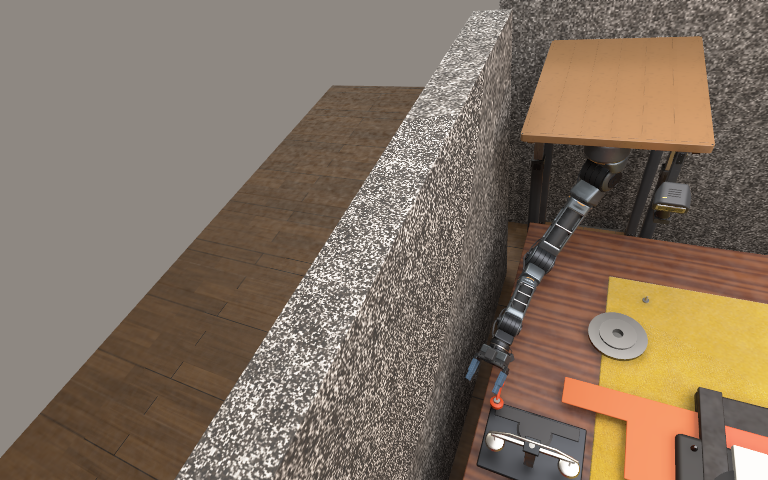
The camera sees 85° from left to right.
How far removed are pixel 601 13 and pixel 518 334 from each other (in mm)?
1481

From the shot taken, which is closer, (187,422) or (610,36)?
(610,36)

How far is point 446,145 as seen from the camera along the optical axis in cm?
110.4

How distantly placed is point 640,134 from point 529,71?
0.949 meters

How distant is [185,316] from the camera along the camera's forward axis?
9.853ft

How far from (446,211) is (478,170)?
0.367 metres

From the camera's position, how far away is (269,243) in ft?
11.007

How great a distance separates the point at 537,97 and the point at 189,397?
8.242 feet

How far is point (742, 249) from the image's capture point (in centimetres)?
244.7

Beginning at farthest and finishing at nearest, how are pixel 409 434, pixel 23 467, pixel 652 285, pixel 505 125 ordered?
pixel 23 467
pixel 505 125
pixel 652 285
pixel 409 434

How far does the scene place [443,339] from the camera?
1427 mm

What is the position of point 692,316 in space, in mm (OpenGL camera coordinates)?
(1114, -276, -1515)

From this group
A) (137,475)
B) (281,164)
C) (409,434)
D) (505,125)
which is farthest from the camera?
(281,164)

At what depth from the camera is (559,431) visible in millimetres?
1336

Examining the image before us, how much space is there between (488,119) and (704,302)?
3.416 feet

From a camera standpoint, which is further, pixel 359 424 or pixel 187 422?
pixel 187 422

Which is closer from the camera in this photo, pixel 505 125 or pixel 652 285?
pixel 652 285

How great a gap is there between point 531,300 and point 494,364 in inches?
15.52

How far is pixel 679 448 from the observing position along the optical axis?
121.3 centimetres

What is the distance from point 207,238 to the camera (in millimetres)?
3551

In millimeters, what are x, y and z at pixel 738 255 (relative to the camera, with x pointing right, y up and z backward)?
(1398, -61, -1654)

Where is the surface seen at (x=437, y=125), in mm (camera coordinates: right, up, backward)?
(146, 312, -1143)

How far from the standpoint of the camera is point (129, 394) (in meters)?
2.651
